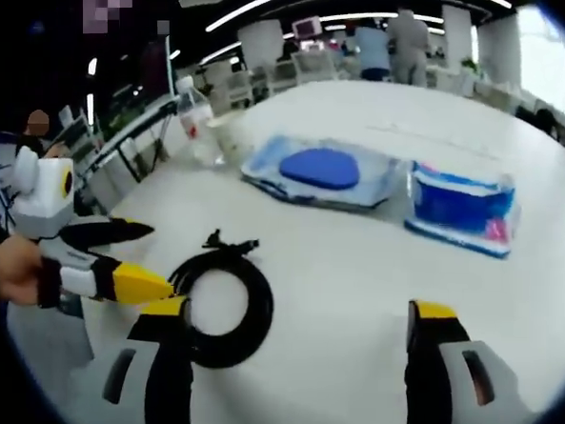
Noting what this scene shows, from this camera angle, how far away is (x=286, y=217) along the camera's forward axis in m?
0.220

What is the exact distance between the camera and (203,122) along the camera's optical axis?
30.5 centimetres

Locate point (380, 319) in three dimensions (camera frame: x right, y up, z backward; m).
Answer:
(0.070, -0.079, -0.120)

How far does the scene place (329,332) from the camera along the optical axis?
12.5cm

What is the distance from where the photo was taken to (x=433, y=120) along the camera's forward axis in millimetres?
332

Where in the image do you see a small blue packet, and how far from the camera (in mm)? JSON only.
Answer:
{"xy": [460, 204], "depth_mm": 137}

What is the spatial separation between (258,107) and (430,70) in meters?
2.712

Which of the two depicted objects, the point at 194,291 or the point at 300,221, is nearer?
the point at 194,291

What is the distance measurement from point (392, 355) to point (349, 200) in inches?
5.95

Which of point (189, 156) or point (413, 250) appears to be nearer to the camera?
point (413, 250)

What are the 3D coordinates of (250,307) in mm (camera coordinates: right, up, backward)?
(-26, -75, -146)

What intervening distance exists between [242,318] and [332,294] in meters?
0.074

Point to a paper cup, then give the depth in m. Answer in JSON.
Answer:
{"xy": [232, 133], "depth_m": 0.287}

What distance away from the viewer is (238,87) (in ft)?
9.759

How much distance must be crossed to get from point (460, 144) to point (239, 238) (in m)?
0.406

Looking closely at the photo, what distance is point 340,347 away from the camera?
11.4 centimetres

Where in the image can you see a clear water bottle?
(196, 120)

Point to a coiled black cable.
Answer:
[225,303]

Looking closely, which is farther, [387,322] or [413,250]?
[413,250]

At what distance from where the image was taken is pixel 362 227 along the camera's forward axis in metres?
0.185

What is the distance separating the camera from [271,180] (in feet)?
0.840
